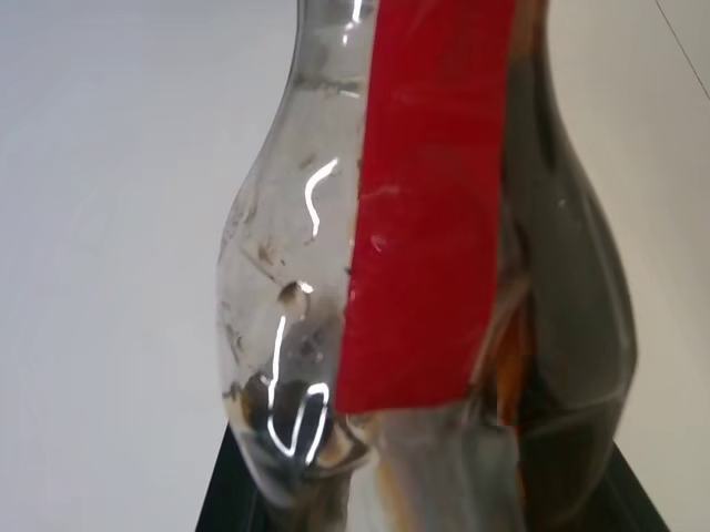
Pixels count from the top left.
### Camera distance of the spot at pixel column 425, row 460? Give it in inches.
2.3 inches

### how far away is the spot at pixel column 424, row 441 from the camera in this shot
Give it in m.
0.060 metres

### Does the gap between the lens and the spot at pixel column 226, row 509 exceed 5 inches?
No

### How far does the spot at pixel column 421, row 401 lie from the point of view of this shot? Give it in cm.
8.6 centimetres

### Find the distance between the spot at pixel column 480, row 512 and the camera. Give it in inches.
2.4 inches

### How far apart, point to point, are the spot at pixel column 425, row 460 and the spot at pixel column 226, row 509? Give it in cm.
2.9 centimetres

